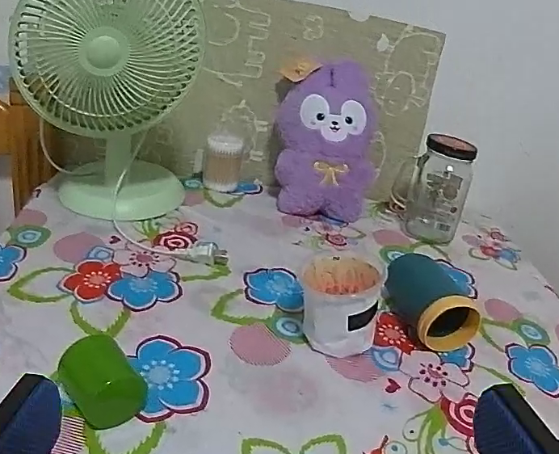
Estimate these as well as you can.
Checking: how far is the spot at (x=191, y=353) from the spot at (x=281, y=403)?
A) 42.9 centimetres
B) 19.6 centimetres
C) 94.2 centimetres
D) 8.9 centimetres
D
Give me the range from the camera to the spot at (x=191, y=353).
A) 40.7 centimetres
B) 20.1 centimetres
A
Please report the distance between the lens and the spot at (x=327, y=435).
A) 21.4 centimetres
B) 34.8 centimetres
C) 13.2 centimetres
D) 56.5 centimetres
B
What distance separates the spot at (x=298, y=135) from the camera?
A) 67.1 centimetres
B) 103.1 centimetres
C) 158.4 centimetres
A
